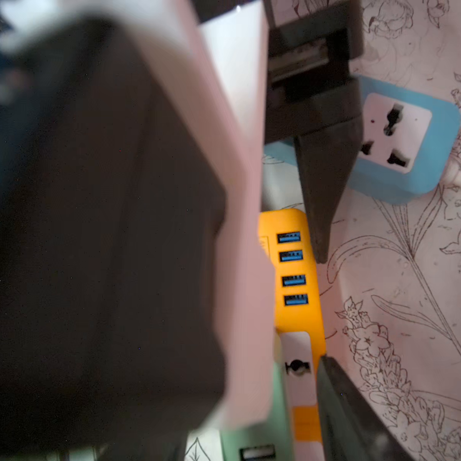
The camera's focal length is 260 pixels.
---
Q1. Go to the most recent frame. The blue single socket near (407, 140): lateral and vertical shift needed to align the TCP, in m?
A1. 0.080 right, 0.065 up

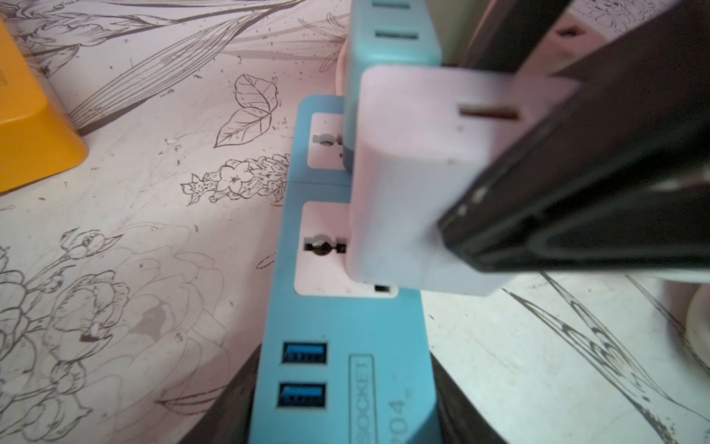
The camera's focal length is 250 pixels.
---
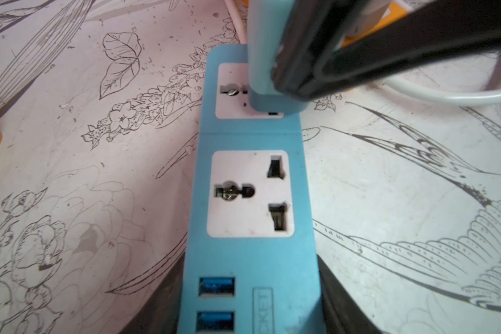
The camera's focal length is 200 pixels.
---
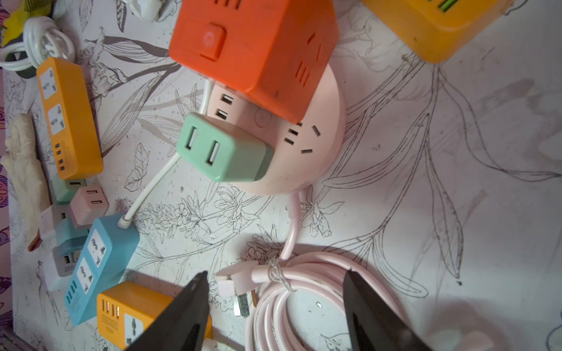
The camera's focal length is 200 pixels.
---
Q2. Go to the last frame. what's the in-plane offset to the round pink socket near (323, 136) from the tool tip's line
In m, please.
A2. 0.028 right, 0.051 up

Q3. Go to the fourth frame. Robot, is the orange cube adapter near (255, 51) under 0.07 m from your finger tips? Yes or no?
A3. No.

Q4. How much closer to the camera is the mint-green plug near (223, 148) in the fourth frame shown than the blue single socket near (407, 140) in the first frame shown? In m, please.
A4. 0.036

